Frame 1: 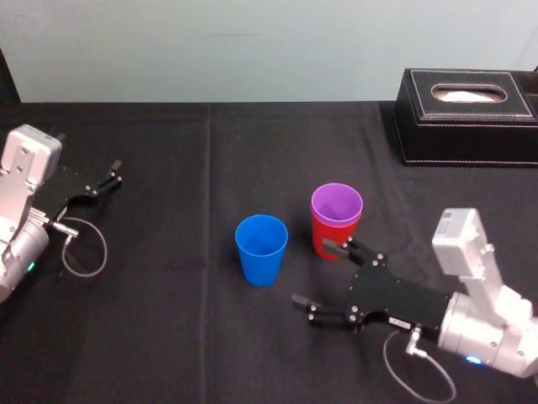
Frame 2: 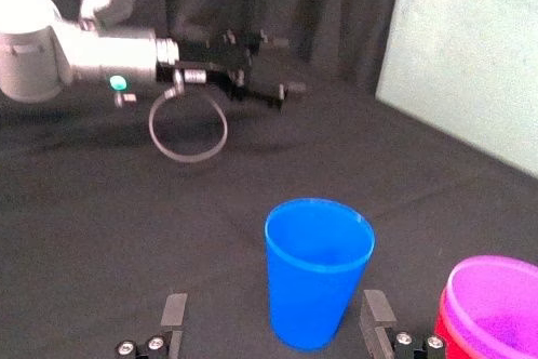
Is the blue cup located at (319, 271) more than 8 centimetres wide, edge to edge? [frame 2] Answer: No.
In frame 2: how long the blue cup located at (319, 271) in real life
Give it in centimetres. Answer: 9.7 centimetres.
